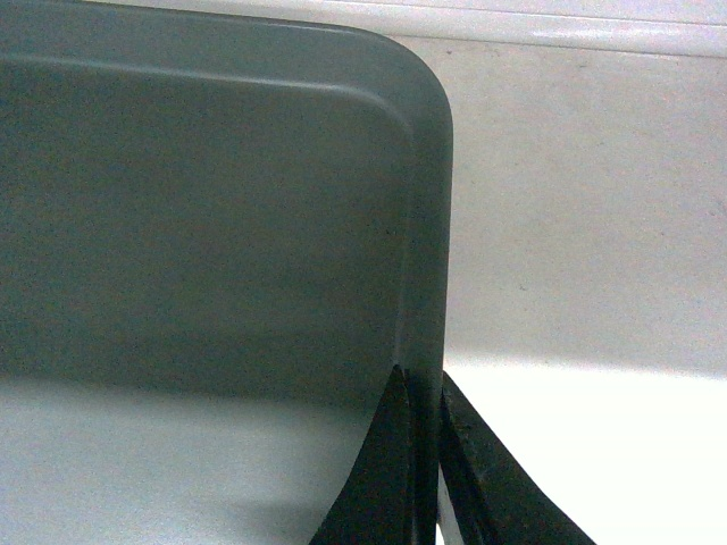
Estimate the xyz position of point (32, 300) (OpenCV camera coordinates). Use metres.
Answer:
(-0.083, 0.005, 0.111)

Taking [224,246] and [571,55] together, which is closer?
[224,246]

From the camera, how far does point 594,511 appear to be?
0.168 metres

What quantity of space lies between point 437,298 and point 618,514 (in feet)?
0.414

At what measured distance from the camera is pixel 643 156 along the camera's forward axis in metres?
0.250

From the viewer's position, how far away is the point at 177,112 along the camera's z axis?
0.451 ft

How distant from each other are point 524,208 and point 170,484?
7.95 inches

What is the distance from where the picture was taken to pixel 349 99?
5.53 inches

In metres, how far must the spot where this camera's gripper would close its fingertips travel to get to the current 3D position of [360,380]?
0.012

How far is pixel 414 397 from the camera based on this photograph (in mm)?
88

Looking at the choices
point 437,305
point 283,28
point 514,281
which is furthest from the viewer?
point 514,281

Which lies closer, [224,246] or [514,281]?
[224,246]

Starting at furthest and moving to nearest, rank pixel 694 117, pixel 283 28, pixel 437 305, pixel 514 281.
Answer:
pixel 694 117, pixel 514 281, pixel 283 28, pixel 437 305

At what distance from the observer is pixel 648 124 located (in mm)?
261

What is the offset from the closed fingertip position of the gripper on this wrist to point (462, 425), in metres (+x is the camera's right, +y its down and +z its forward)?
(0.007, 0.003, -0.020)

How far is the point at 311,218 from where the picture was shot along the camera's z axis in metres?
0.123

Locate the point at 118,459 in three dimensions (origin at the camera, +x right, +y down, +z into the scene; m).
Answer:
(-0.053, 0.037, 0.095)

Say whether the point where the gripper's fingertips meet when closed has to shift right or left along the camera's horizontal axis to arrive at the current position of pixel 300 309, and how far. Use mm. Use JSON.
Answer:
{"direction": "left", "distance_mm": 27}

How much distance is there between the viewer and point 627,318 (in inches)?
8.08

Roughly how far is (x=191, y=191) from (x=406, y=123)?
0.215ft

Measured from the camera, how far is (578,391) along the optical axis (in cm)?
18.9

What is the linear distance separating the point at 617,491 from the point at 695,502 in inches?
1.12

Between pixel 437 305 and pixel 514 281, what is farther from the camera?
pixel 514 281

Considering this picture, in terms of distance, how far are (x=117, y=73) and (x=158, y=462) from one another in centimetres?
11.8

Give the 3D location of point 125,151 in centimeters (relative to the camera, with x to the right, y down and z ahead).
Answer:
(-7.1, -3.8, 13.1)

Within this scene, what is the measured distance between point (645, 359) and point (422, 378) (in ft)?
0.501

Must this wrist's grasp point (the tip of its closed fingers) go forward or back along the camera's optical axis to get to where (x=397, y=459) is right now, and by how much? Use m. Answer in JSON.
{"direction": "back", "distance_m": 0.029}
